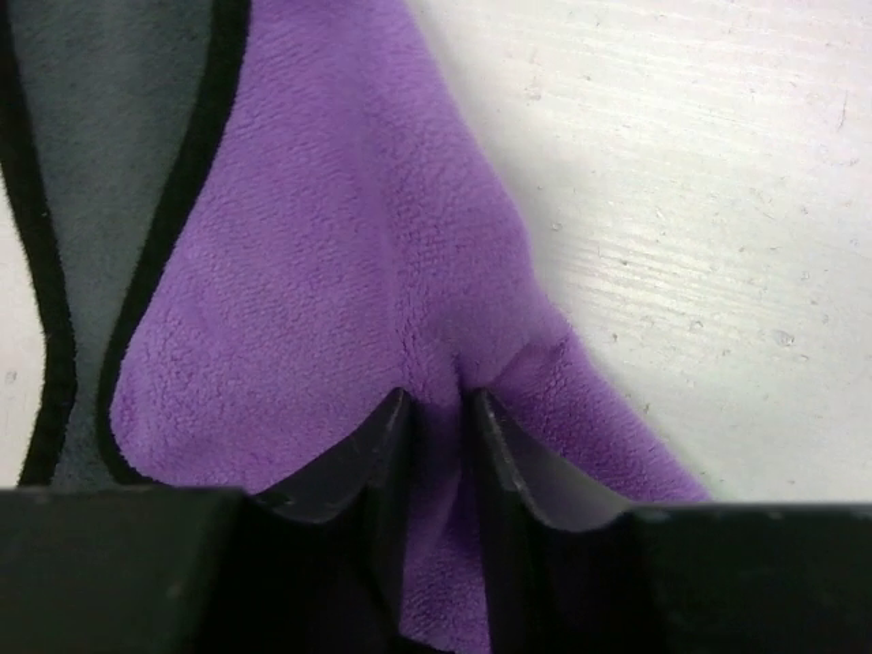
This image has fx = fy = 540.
The lateral offset of the purple towel at (x=349, y=262) from the gripper fingertips is 2.4 cm to the left.
Counting only the direction the gripper points, the purple towel at (x=349, y=262) is ahead of the jaw tips by 2.2 cm.
